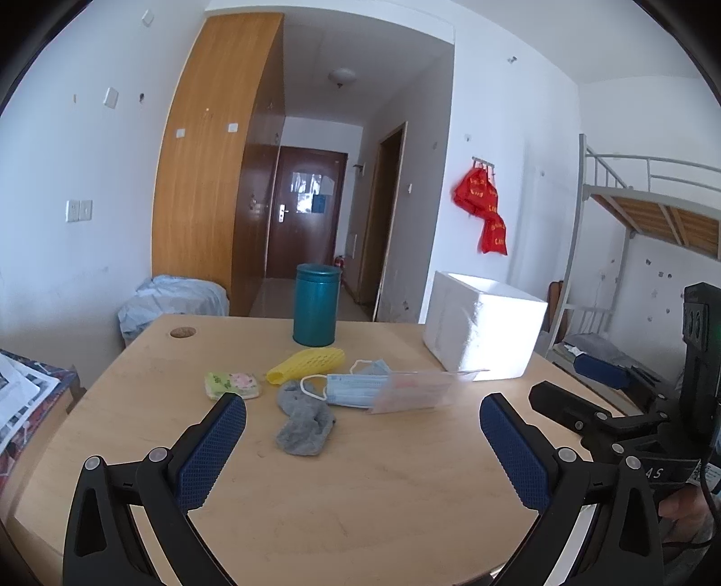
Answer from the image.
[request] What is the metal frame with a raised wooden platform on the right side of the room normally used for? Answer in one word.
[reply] Sleeping
[request] What distance is pixel 227,110 from the camera at, in metres?
[reply] Around 1.19 metres.
[request] Would the point at 383,487 be more than 0.6 metres from the camera in this shot? (yes/no)
[reply] No.
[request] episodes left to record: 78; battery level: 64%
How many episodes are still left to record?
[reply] 78 episodes
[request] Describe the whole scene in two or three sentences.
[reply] A light wooden table holds a teal cylinder, a white box, a yellow item, a grey cloth, a blue face mask and a few other small things. Behind it is a white-walled room with a tall wooden cabinet, a short hallway leading to a dark door, and a metal bunk bed on the right. Black gripper jaws reach in from the bottom of the view.
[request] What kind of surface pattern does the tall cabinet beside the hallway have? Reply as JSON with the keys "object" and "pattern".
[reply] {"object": "tall cabinet", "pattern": "wood grain"}
[request] Quick check: how far is pixel 227,110 from pixel 287,173, in metres?
[reply] Around 2.49 metres.
[request] I'd like to know the distance between the white foam box at 482,331 and the point at 383,487. (in metres)
[reply] Around 0.29 metres.
